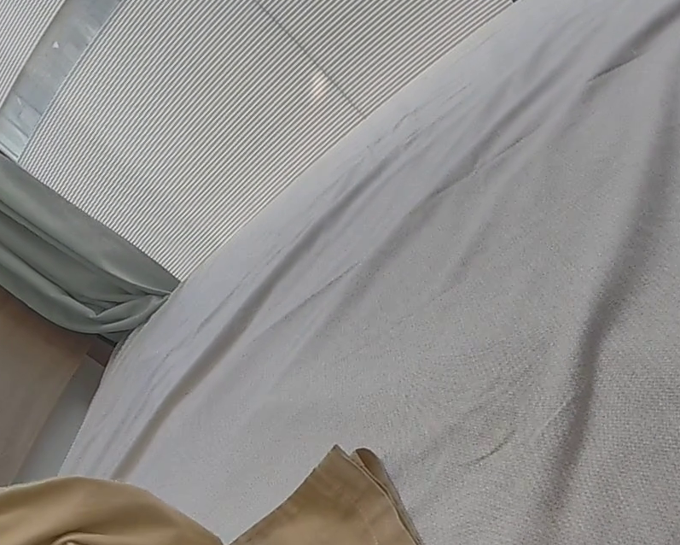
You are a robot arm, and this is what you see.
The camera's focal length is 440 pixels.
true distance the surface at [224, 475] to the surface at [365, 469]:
19.9 cm.
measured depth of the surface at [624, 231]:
25.2 cm.
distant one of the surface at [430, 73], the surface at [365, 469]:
The surface at [430, 73].
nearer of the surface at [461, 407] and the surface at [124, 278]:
The surface at [461, 407].
